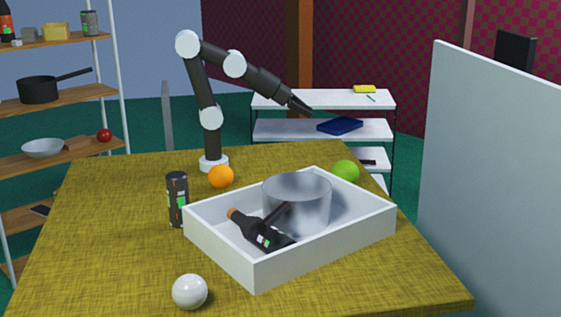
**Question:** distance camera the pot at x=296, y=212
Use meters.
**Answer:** The camera is 1.24 m from the pot at x=296, y=212.

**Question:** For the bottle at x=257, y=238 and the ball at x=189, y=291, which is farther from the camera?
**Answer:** Farther: the bottle

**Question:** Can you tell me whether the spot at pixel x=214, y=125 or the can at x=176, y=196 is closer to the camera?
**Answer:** It's the can at x=176, y=196.

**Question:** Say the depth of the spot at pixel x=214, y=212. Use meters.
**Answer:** The camera is 1.31 m from the spot at pixel x=214, y=212.

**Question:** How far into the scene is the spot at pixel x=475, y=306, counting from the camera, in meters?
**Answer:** Its depth is about 1.70 m.

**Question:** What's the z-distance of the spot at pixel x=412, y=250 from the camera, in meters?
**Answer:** The camera is 1.22 m from the spot at pixel x=412, y=250.

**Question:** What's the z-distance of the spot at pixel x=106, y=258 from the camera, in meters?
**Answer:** Depth: 1.20 m.

